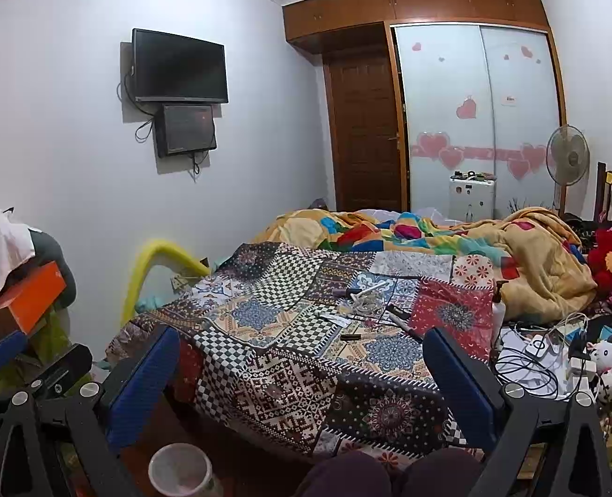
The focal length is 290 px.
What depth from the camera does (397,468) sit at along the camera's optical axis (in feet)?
1.331

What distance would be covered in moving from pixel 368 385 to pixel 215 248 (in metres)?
1.547

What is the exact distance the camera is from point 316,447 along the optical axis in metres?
0.476

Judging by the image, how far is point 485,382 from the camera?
74mm

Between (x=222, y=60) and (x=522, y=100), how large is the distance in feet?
7.688

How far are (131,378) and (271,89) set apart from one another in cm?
256.4

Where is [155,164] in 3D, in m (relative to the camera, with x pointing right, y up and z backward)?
(-0.810, 0.452, -1.359)

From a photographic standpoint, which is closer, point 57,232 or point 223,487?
point 223,487

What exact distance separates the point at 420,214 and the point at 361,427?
47.91 inches

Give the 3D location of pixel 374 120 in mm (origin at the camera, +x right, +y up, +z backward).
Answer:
(743, 1371, -2836)

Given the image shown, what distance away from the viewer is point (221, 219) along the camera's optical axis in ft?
6.154

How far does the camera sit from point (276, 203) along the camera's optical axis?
2469mm

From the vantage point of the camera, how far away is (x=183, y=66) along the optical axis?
1.291 meters

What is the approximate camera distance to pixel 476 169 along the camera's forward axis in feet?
6.710

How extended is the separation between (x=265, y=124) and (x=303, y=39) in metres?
1.119

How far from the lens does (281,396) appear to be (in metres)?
0.542

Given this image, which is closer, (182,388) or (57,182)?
(182,388)

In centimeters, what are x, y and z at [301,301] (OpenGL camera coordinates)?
(-1.4, -15.5, -83.4)

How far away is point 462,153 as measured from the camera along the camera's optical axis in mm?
2055

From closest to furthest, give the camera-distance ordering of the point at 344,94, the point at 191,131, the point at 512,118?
1. the point at 191,131
2. the point at 512,118
3. the point at 344,94

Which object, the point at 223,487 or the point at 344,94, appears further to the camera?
the point at 344,94

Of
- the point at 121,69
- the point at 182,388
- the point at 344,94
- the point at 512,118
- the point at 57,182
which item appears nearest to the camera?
the point at 182,388

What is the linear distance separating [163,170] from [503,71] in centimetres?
264.7
